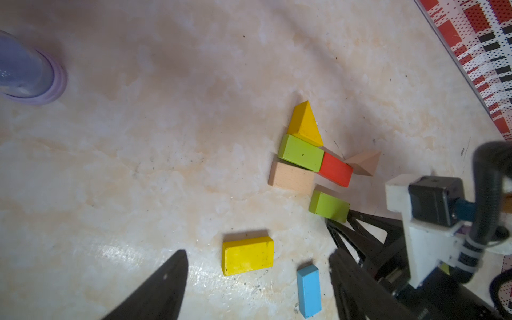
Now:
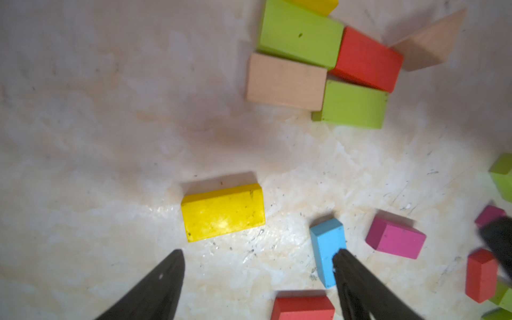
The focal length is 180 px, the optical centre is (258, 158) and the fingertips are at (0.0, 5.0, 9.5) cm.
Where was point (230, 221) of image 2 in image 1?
[252, 262]
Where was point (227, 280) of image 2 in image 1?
[238, 309]
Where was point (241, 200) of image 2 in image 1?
[261, 248]
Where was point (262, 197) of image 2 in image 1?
[272, 247]
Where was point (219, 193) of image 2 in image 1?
[248, 242]
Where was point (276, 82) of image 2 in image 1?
[288, 177]
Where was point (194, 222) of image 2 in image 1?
[231, 261]
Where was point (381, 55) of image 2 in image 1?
[342, 167]
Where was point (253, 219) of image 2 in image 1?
[266, 261]
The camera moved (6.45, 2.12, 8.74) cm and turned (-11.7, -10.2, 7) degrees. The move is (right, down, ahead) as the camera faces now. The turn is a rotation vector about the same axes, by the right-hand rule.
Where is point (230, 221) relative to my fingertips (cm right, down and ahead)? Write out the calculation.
In image 1: (252, 262)
Lens distortion: small
Corrected for the turn = (252, 262) rotated by (11.7, 10.2, -7) degrees = (293, 217)
Shift in x = 293 − 230 = 63 px
Pixels from centre = 293 − 258 = 35 px
Depth = (focal length × move right − pixels from centre × move ahead) / shift = (180 × 6.45 − 35 × 8.74) / 63 = (1161 − 305.9) / 63 = 855.1 / 63 = 13.6 cm
Right of the camera ≈ -2.1 cm
Down from the camera ≈ 4.5 cm
From the fingertips = (right, down, depth) − fingertips = (-2.1, 4.5, 13.6) − (0.0, 5.0, 9.5) = (-2.1, -0.5, 4.1) cm
Between the fingers? no
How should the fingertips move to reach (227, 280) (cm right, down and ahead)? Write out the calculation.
In image 1: (238, 309)
Lens distortion: small
Corrected for the turn = (238, 309) rotated by (11.7, 10.2, -7) degrees = (285, 255)
Shift in x = 285 − 227 = 58 px
Pixels from centre = 285 − 258 = 27 px
Depth = (focal length × move right − pixels from centre × move ahead) / shift = (180 × 6.45 − 27 × 8.74) / 58 = (1161 − 235.98) / 58 = 925.02 / 58 = 15.9 cm
Right of the camera ≈ -2.8 cm
Down from the camera ≈ 10.1 cm
From the fingertips = (right, down, depth) − fingertips = (-2.8, 10.1, 15.9) − (0.0, 5.0, 9.5) = (-2.8, 5.1, 6.4) cm
Between the fingers? no
